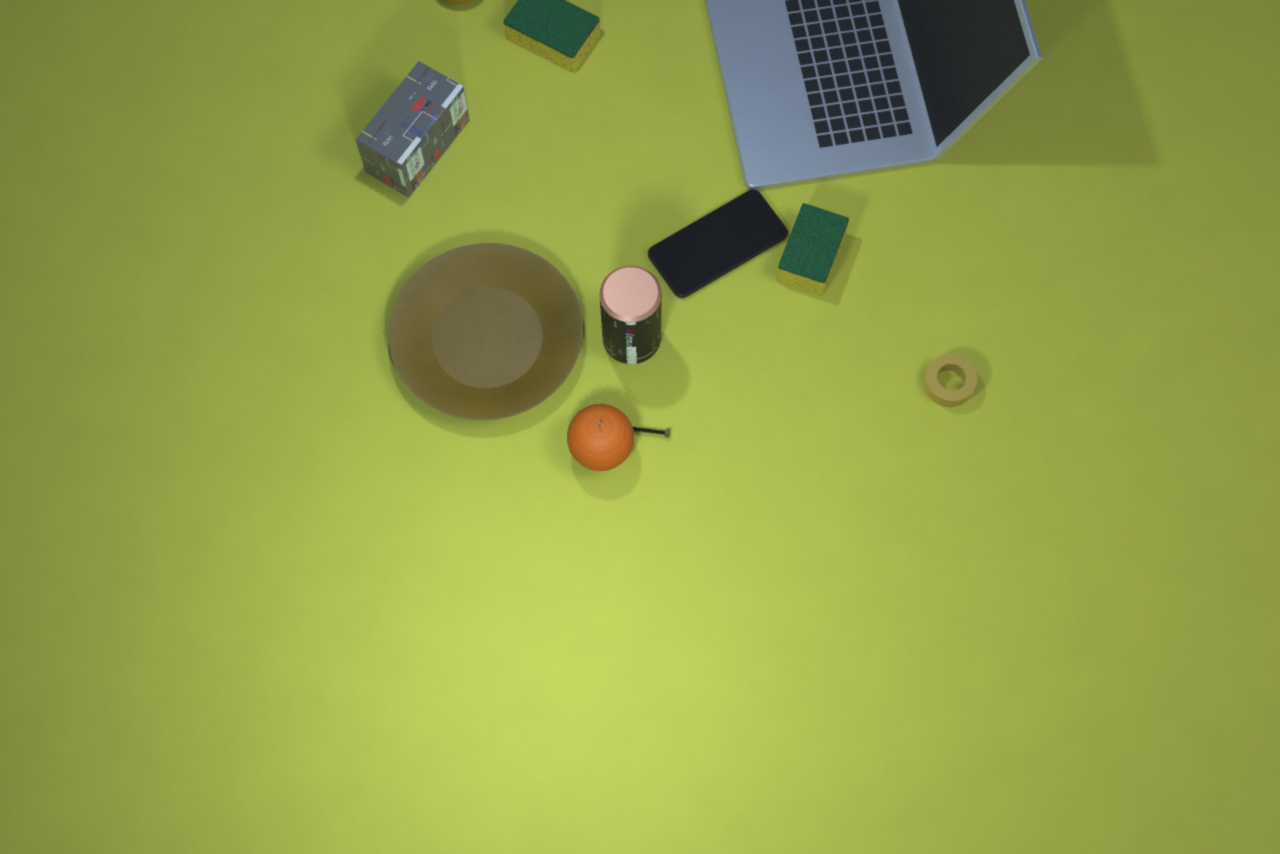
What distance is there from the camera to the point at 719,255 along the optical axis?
1.959 meters

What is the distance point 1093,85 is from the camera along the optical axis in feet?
6.716

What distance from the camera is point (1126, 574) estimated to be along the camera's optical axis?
1829mm

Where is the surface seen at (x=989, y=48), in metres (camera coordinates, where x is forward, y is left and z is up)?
(1.903, -0.387, 0.419)

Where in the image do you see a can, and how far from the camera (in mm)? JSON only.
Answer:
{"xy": [631, 314], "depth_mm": 1808}

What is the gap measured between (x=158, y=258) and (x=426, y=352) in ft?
1.105

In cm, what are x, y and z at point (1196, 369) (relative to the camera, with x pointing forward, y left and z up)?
(191.4, -62.0, 6.4)

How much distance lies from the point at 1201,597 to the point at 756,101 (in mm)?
756

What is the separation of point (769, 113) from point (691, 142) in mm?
98

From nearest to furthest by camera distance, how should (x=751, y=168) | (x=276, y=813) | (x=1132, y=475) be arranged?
(x=276, y=813)
(x=1132, y=475)
(x=751, y=168)

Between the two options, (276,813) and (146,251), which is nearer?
(276,813)

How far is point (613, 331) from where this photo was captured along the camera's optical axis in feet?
6.057

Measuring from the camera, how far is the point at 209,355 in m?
1.927

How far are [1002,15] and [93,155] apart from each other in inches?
41.61

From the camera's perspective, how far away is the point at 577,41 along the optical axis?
203.0cm

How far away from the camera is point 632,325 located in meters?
1.818

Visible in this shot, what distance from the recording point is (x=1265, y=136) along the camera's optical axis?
2021 millimetres

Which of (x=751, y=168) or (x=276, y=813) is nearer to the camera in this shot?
(x=276, y=813)
